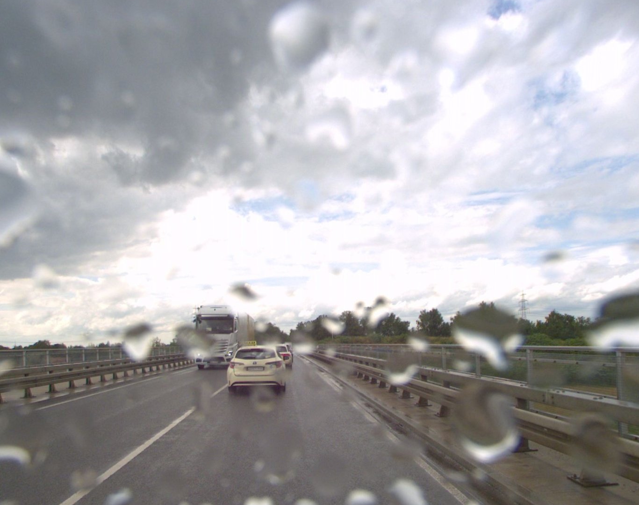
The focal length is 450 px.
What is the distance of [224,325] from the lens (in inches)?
1162

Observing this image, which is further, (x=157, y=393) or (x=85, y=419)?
(x=157, y=393)

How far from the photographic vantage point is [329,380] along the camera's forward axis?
55.9 feet

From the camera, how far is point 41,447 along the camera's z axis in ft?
19.8

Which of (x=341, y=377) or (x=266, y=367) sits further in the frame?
(x=341, y=377)

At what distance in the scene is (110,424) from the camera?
307 inches

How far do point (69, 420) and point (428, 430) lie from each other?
692 centimetres

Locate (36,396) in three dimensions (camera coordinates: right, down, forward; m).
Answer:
(-8.03, 3.93, 11.66)

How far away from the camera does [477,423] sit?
6.96 metres

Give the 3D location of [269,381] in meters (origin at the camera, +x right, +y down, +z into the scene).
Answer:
(-1.44, 3.57, 12.39)

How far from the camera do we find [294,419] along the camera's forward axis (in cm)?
835

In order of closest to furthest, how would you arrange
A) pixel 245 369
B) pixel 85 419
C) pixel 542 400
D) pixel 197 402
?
pixel 542 400 < pixel 85 419 < pixel 197 402 < pixel 245 369

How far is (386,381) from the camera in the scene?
1164cm

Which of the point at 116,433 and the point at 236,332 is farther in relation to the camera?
the point at 236,332

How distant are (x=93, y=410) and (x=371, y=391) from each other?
7230 mm

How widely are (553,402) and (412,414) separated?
154 inches

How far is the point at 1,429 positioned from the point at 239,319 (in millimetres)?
22690

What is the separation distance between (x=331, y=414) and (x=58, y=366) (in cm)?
949

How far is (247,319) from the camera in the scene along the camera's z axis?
1390 inches

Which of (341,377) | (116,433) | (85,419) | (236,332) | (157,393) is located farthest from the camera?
(236,332)

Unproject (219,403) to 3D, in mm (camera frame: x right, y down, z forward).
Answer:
(-2466, 3632, 10547)

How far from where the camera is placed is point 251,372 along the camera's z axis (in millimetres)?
12435

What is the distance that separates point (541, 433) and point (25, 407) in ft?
35.0
